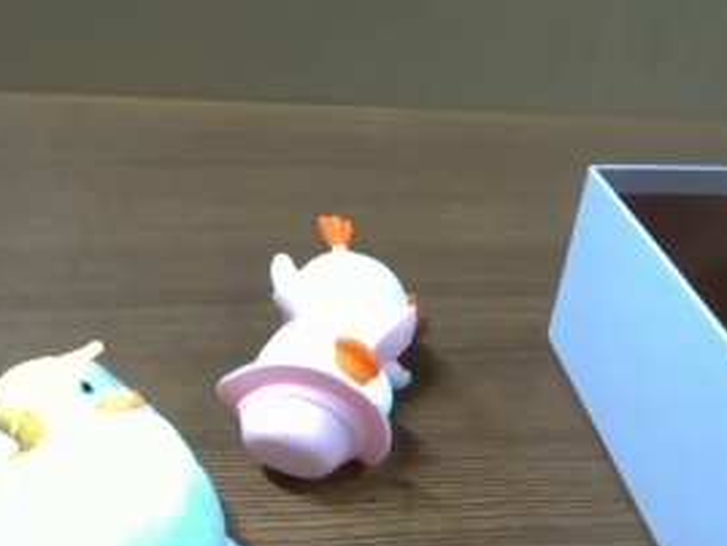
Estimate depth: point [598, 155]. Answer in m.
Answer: 0.588m.
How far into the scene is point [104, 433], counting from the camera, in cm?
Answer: 25.7cm.
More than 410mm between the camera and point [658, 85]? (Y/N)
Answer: Y.
